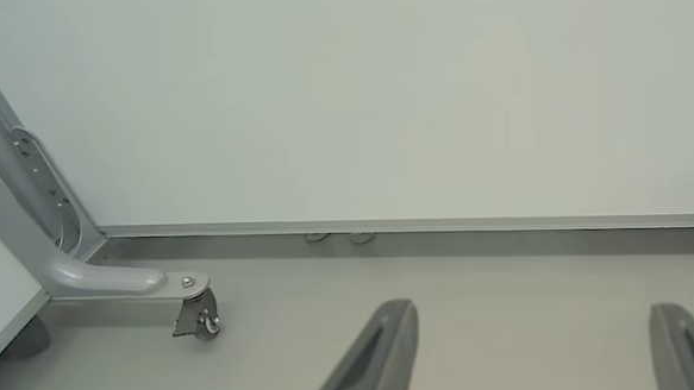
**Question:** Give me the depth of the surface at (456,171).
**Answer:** The camera is 0.714 meters from the surface at (456,171).

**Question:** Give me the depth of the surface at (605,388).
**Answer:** The camera is 0.561 meters from the surface at (605,388).

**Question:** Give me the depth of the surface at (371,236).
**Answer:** The camera is 0.895 meters from the surface at (371,236).

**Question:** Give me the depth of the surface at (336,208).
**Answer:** The camera is 0.806 meters from the surface at (336,208).

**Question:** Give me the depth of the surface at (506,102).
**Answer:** The camera is 0.643 meters from the surface at (506,102).

